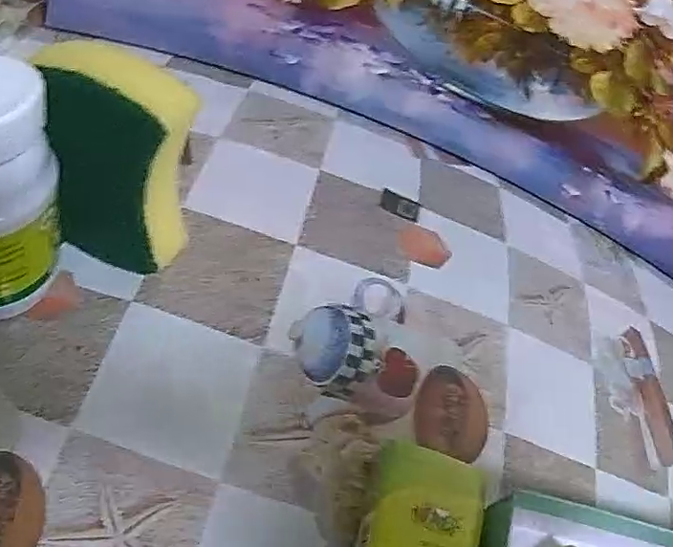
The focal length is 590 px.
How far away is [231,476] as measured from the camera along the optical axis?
21.3 cm

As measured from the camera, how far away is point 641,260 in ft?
1.428

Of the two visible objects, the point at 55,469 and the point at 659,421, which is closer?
the point at 55,469

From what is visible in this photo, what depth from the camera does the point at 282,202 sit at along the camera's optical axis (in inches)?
12.62

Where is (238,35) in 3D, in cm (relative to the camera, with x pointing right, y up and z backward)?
(-6.1, 16.9, -38.4)

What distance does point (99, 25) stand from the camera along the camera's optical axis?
0.381 meters

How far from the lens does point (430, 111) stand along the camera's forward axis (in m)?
0.401

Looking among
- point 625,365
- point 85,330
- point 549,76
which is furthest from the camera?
point 549,76

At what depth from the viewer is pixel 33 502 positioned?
0.179 meters

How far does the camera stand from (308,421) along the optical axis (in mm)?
240

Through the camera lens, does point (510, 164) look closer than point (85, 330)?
No

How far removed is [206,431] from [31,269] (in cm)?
9.6

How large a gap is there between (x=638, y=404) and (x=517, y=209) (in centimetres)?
15.3

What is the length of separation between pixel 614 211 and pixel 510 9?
0.557ft

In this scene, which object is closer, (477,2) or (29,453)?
(29,453)

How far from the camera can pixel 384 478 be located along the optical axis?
0.211 metres

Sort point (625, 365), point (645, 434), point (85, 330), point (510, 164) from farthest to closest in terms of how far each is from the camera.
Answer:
point (510, 164), point (625, 365), point (645, 434), point (85, 330)

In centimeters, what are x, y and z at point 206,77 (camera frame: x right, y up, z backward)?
(-8.4, 13.8, -38.5)

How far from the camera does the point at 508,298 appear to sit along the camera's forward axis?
1.086ft

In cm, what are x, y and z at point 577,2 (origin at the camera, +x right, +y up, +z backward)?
(16.6, 18.9, -34.5)

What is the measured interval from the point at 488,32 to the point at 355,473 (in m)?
0.298

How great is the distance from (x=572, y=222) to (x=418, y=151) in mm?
129

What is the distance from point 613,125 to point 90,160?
348 millimetres
